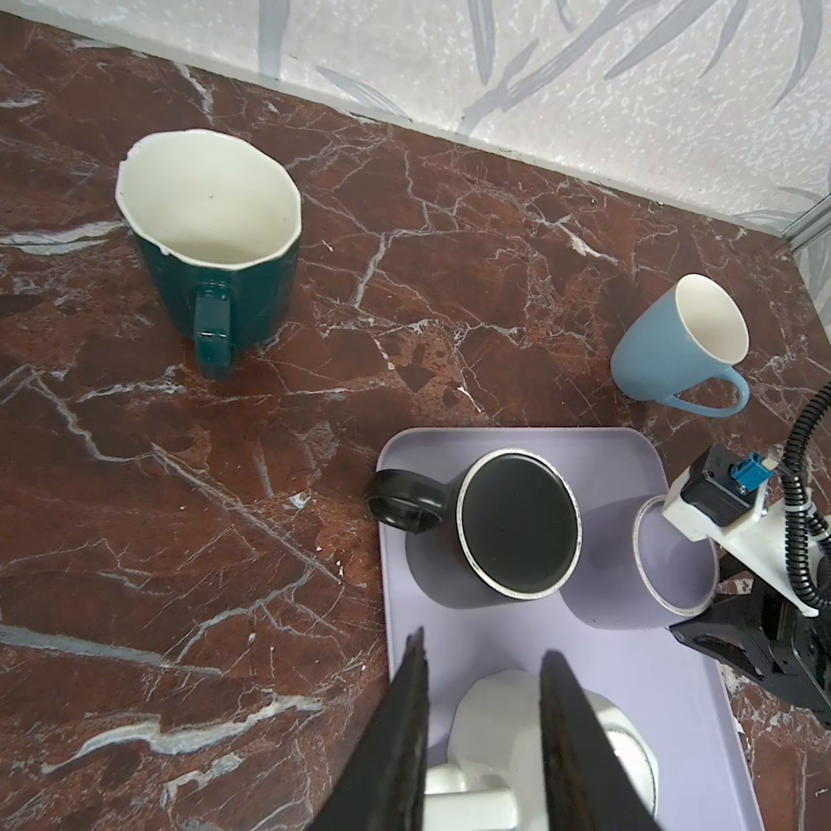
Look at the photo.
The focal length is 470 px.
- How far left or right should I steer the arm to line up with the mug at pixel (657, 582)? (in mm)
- The arm's lateral step to align the jaws with the mug at pixel (657, 582) is 116 mm right.
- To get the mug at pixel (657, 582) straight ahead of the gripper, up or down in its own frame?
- For pointing at the mug at pixel (657, 582), the required vertical shift in the gripper's own frame is down.
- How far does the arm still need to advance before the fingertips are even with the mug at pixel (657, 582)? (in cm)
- In the pointing direction, the distance still to close between the jaws and the mug at pixel (657, 582) is 16.9 cm.
